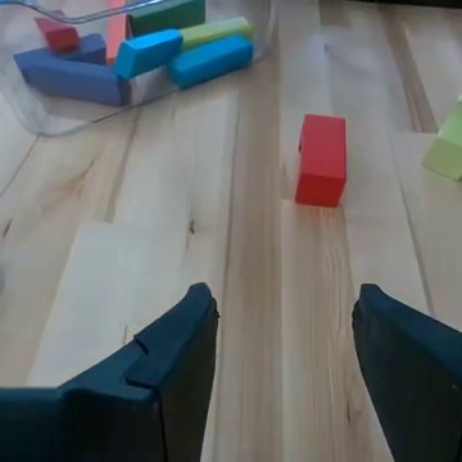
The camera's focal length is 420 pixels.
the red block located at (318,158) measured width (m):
0.030
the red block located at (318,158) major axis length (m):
0.065
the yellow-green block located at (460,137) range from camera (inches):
11.8
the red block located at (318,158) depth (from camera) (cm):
27.4
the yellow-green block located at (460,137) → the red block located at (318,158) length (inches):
4.4
